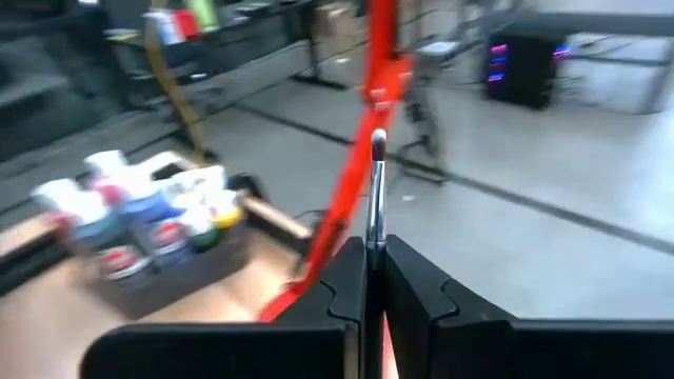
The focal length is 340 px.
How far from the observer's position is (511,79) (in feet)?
7.813

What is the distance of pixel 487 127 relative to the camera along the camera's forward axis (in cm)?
226.9

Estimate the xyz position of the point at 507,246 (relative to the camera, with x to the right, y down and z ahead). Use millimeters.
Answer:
(713, 252, 1487)

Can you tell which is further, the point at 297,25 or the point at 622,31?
the point at 297,25

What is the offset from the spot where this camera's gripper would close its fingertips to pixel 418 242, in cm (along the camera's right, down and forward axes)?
(33.3, 22.7, 146.2)

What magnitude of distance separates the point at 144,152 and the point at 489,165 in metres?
2.440

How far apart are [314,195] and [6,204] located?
2.100 metres

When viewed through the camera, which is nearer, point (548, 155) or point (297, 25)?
point (548, 155)

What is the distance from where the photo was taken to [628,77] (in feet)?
8.138

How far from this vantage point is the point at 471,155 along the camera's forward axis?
80.54 inches

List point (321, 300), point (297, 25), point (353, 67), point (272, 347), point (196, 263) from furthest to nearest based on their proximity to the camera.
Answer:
point (297, 25) > point (353, 67) > point (196, 263) > point (321, 300) > point (272, 347)

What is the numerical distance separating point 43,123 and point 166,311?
3.519 m

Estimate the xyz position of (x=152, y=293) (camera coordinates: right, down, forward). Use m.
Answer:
(-0.231, 0.126, 0.409)

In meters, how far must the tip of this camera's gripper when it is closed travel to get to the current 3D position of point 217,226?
0.356

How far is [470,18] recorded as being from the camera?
3.023 m

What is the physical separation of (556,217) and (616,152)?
2.347 feet

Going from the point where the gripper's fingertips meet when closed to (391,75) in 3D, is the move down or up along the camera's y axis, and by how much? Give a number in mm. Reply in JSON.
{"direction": "up", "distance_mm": 112}

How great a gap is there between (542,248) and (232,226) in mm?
1440

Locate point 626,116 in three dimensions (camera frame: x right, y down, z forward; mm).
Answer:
(1815, -469, 2176)

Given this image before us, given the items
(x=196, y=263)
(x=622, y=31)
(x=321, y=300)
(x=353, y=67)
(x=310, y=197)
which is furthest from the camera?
(x=353, y=67)

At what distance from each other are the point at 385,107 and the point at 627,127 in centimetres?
247.7

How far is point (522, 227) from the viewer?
1.561 m

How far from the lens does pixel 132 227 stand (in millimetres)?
371

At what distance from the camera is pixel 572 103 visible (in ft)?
7.802

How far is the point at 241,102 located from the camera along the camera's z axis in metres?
3.160

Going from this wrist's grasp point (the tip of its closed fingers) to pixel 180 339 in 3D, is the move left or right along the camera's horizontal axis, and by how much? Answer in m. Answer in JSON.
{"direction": "left", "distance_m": 0.027}

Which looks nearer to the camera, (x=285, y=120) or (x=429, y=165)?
(x=429, y=165)
